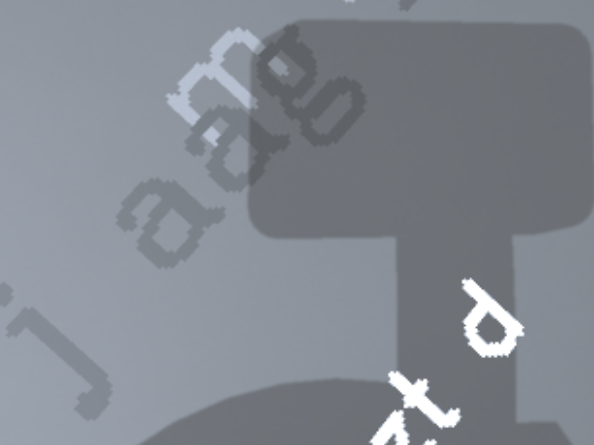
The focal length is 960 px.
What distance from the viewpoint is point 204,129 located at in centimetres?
15.6

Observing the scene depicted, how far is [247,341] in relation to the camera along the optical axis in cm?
15.3

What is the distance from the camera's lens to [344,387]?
0.512 ft

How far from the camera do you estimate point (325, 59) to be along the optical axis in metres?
0.163

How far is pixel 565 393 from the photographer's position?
6.53 inches

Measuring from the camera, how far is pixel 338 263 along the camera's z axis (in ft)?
0.521

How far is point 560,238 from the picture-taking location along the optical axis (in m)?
0.170

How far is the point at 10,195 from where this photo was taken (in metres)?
0.146
